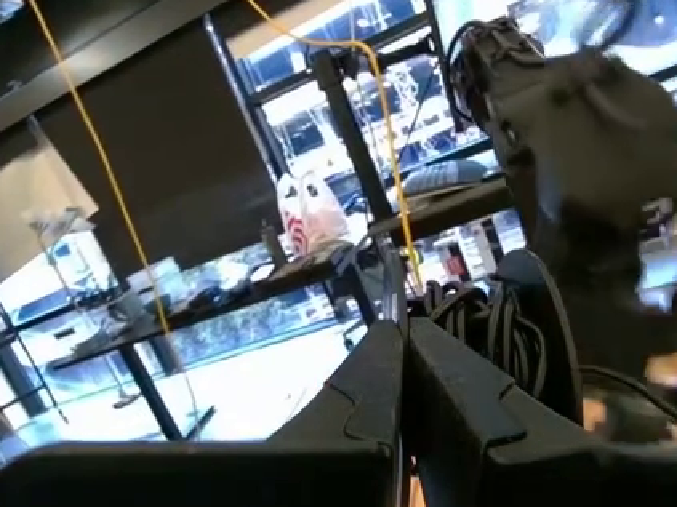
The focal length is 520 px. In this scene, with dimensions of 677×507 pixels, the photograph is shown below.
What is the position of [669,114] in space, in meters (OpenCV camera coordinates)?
(0.146, -0.061, 0.226)

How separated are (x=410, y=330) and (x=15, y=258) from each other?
4.475m

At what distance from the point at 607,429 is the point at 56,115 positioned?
13.389ft

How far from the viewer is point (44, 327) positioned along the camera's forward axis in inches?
154.18

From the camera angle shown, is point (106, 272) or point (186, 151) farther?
point (106, 272)

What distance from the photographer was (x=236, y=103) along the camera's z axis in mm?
3366

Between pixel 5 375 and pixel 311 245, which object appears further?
pixel 5 375

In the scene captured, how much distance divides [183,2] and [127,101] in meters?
0.748

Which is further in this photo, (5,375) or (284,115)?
(5,375)

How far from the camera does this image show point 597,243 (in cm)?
26.3

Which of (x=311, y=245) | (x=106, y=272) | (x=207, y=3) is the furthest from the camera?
(x=106, y=272)

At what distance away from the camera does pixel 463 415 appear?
64mm

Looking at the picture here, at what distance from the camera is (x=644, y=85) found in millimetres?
232

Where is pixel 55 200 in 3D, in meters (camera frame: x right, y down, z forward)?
(-2.040, -0.379, 3.734)

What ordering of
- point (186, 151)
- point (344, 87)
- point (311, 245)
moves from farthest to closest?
point (186, 151), point (311, 245), point (344, 87)

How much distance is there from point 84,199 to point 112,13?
126.2cm

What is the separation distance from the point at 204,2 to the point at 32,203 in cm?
191.0

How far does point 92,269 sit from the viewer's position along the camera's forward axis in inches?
148.98

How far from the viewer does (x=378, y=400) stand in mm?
69

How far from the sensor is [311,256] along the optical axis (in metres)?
2.227

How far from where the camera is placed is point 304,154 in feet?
11.327

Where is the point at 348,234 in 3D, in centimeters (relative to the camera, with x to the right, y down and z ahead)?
(4.4, -8.5, 233.3)
